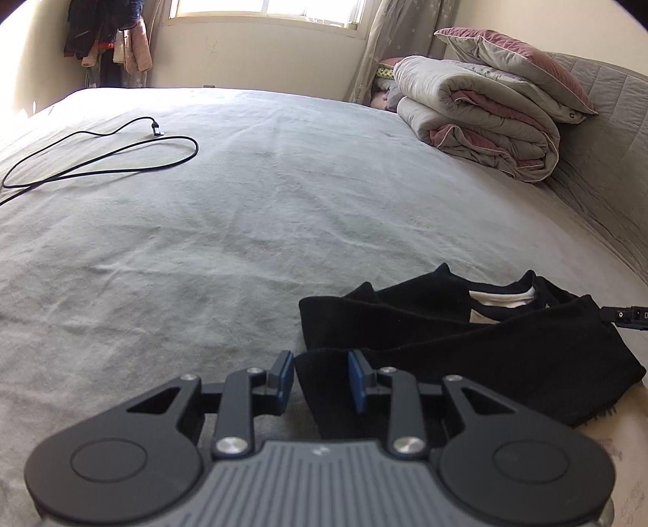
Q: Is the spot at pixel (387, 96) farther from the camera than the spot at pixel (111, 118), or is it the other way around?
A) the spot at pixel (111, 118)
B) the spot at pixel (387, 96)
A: B)
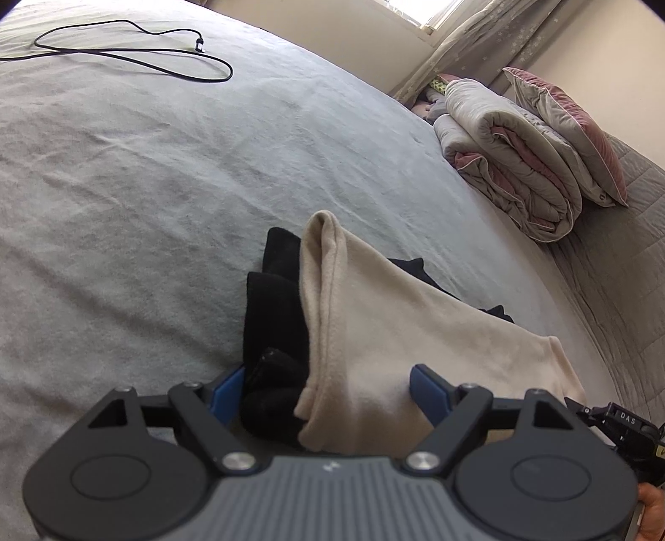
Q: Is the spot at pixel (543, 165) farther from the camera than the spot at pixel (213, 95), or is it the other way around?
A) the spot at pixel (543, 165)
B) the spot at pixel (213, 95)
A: A)
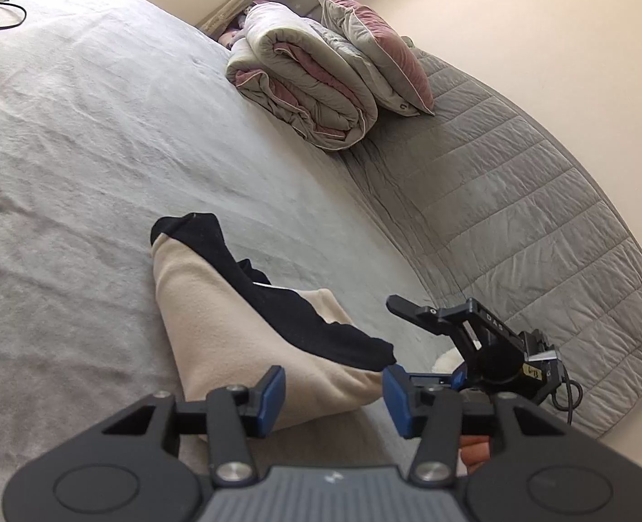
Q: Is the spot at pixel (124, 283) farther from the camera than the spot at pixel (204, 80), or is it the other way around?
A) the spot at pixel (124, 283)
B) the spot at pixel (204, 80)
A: B)
